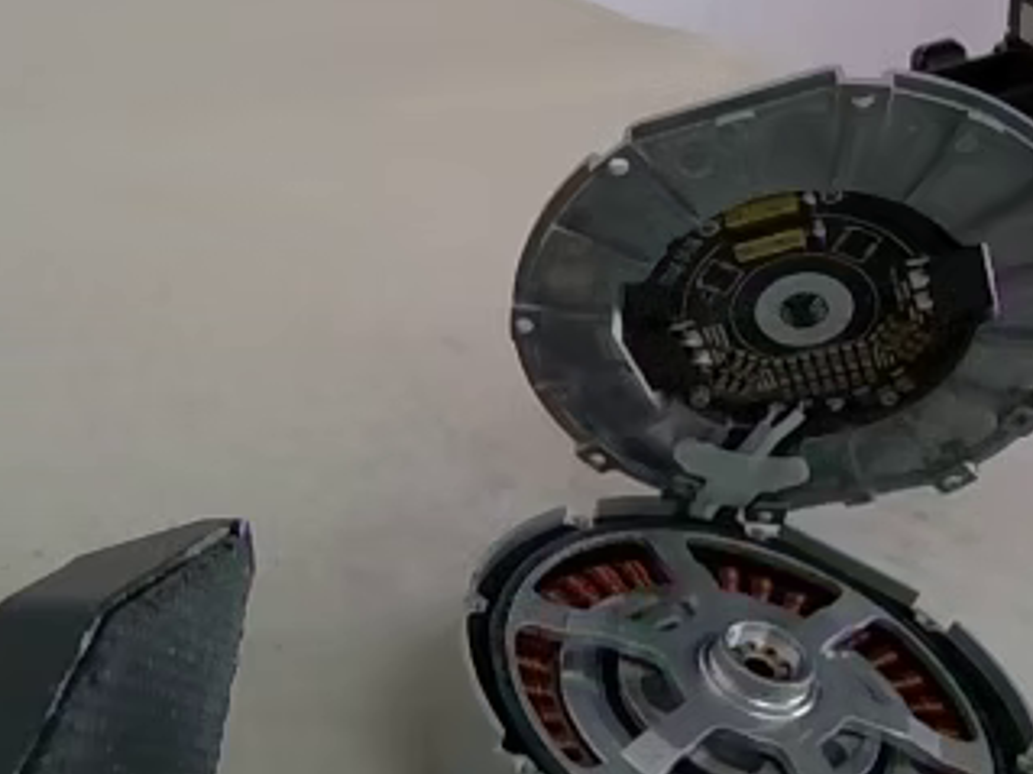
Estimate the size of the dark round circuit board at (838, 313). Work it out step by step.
Real size ≈ 5.0 cm
Edge pixels: (622, 302), (981, 321)
Apparent size = sqrt((981 - 622)^2 + (321 - 302)^2) = 360 px
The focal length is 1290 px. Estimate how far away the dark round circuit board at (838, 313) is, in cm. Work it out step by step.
Distance from the camera = focal length * real size / apparent size = 1290 * 5.0 / 360 = 17.9 cm
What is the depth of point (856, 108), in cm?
15.8
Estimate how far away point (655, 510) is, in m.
0.220
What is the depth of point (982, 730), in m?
0.194
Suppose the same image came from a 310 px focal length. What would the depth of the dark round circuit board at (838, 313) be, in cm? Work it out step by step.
Distance from the camera = focal length * real size / apparent size = 310 * 5.0 / 360 = 4.3 cm
